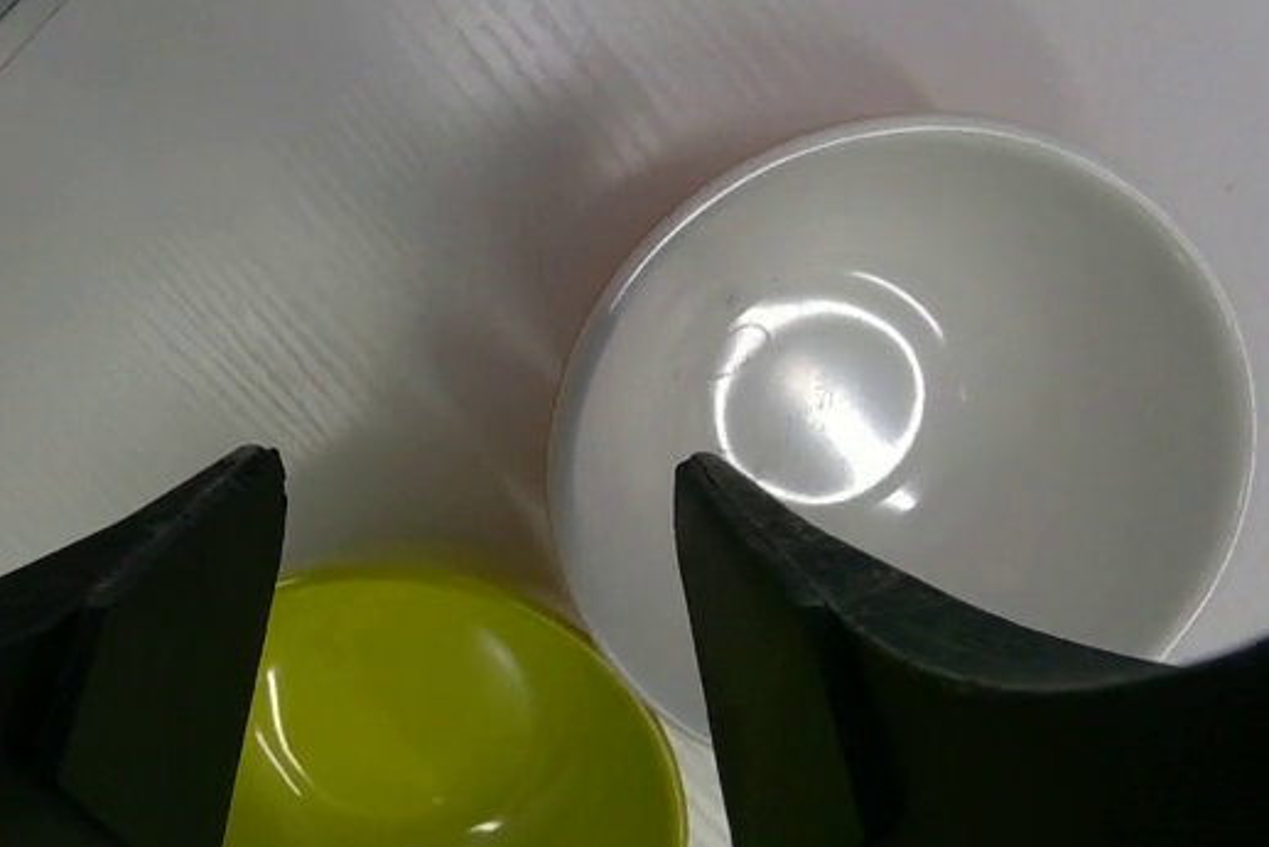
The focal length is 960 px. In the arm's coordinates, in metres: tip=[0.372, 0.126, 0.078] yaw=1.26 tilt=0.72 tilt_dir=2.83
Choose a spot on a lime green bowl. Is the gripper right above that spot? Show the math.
Lime green bowl: at (452, 777)
Going straight down, the gripper lands at: (491, 395)
Error right in the image ≈ -0.010 m
Error up in the image ≈ -0.088 m
Image right, in the arm's axes = (cos(yaw), sin(yaw)) = (cos(1.26), sin(1.26)) = (0.306, 0.952)
Image up, in the arm's axes = (-sin(yaw), cos(yaw)) = (-0.952, 0.306)
Move = error right * image right + error up * image up = -0.010 * (0.306, 0.952) + (-0.088) * (-0.952, 0.306) = (0.081, -0.036) m
New position = tip + move = (0.372, 0.126) + (0.081, -0.036) = (0.453, 0.090) m
Distance to move = sqrt(0.081^2 + (-0.036)^2) = 0.089 m
Lined up (within 0.02 m)? 0.089 >= 0.02, so no
